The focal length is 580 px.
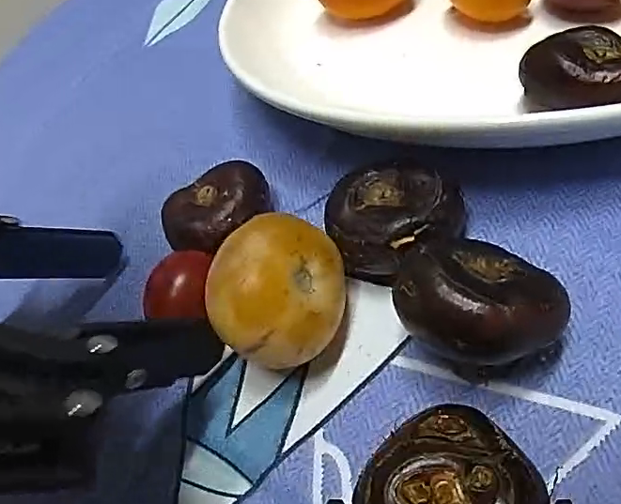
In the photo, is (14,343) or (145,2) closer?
(14,343)

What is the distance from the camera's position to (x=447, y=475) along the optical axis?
0.104 m

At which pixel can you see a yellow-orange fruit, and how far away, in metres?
[277,290], 0.150 metres

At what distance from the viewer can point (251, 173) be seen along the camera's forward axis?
20.7 centimetres

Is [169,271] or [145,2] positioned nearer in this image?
[169,271]

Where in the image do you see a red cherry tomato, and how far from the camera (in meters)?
(178, 285), 0.177 meters

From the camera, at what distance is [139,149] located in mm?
278

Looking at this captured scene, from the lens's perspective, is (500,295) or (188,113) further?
(188,113)

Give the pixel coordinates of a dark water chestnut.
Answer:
(451, 503)

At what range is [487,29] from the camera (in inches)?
8.93

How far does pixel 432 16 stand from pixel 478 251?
15.1 cm

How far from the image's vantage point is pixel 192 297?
0.576 ft

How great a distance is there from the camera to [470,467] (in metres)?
0.104

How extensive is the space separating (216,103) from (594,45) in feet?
0.565

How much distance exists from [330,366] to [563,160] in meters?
0.102

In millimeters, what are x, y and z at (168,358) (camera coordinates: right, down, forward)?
(-39, 27, 152)

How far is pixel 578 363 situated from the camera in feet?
0.452

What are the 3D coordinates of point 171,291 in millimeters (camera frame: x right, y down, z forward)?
(-43, 11, 176)

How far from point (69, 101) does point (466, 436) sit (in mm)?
347

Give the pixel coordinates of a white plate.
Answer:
(430, 107)

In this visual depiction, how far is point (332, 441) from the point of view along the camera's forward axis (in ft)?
0.497
